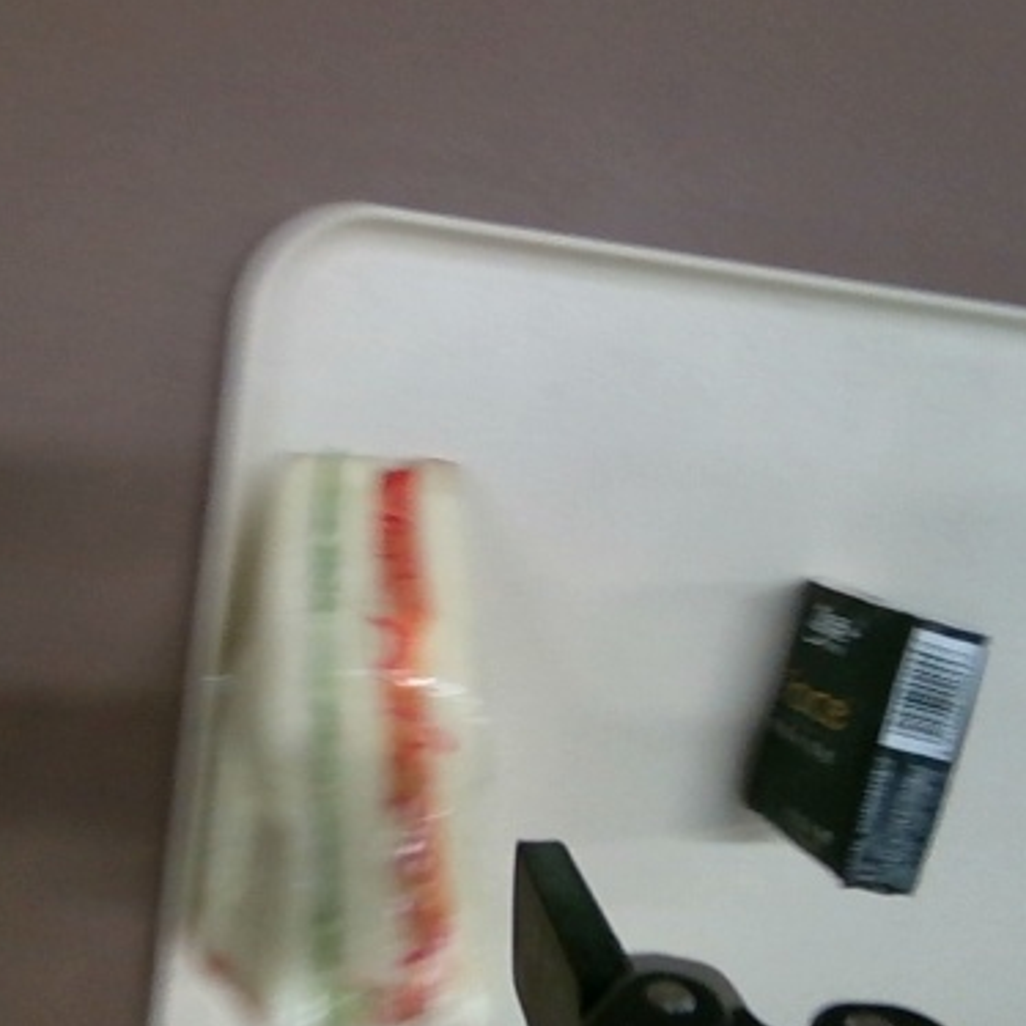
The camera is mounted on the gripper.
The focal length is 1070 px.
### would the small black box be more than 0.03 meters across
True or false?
True

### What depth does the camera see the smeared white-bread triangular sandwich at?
About 0.237 meters

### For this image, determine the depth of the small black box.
About 0.280 meters

